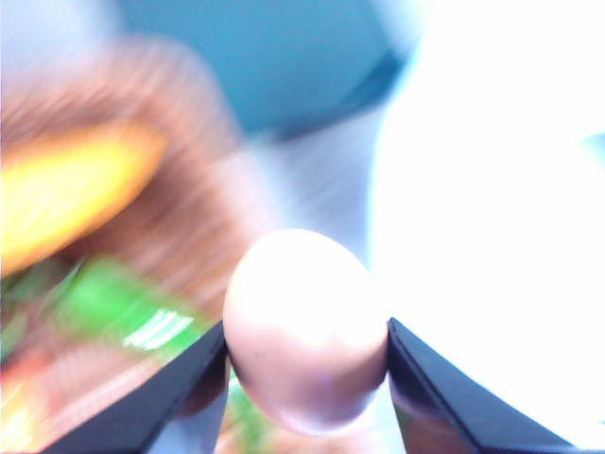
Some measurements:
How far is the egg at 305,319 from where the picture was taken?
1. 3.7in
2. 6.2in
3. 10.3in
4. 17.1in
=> 1.
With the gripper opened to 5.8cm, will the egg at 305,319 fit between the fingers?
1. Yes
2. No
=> 1.
